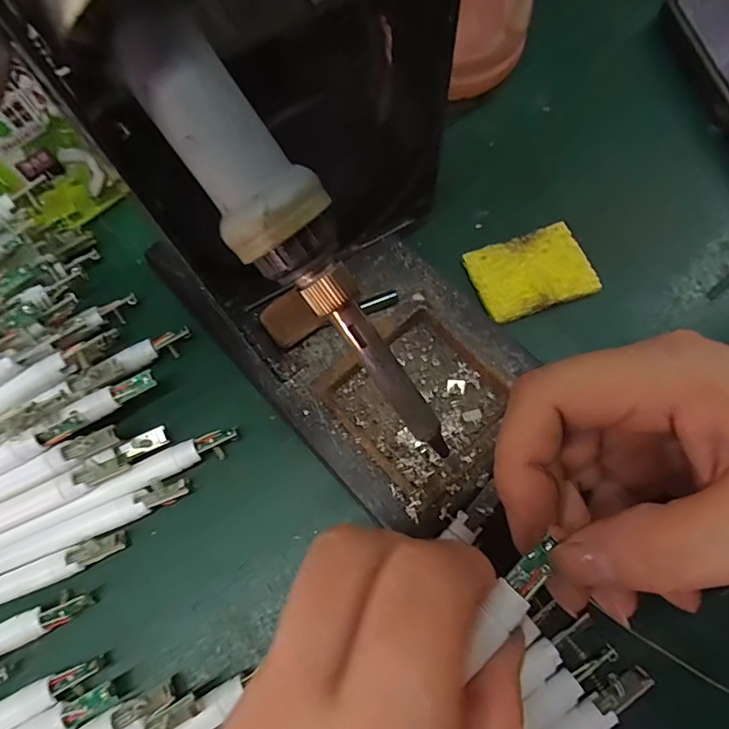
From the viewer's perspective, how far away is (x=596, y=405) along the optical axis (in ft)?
0.437

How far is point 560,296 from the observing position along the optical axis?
24.2 cm

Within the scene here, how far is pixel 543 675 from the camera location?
0.609 ft

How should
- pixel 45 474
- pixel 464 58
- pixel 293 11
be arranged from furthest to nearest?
pixel 464 58, pixel 45 474, pixel 293 11

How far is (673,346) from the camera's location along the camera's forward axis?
0.443 ft

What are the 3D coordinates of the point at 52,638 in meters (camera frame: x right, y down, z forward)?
(-0.126, 0.111, 0.202)

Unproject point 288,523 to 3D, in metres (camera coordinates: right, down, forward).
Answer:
(-0.033, 0.070, 0.218)

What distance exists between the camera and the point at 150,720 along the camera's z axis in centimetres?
18.0

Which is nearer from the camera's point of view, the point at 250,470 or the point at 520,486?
the point at 520,486

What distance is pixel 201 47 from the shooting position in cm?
9.0

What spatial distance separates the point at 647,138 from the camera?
28.8 cm

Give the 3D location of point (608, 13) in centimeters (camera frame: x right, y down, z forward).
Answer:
(15.3, -21.9, 31.1)

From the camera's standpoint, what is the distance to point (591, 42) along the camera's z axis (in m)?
0.308

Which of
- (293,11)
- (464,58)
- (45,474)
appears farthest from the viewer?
(464,58)

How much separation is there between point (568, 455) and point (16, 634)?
0.219 meters

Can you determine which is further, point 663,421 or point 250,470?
point 250,470

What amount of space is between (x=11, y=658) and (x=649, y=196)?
38.4 cm

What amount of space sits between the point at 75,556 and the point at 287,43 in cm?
21.0

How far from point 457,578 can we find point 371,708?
30 millimetres

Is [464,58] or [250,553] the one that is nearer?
[250,553]

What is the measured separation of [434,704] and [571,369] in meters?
0.089

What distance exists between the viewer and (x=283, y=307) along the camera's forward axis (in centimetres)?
23.2

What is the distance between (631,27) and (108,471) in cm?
37.8
